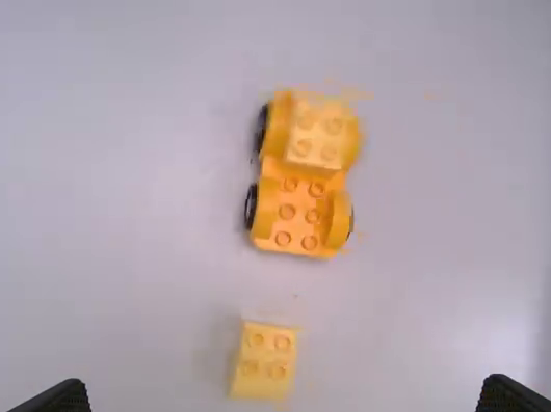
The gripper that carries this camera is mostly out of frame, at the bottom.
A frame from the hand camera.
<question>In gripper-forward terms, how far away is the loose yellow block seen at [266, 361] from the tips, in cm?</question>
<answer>11.1 centimetres from the fingertips.</answer>
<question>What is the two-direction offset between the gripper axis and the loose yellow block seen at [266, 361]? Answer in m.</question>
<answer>Go 0.010 metres to the left and 0.085 metres down.</answer>
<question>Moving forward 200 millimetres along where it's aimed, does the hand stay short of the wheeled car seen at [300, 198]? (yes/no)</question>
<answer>No.</answer>
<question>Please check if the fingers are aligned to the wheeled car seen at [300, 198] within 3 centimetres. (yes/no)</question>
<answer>Yes.</answer>
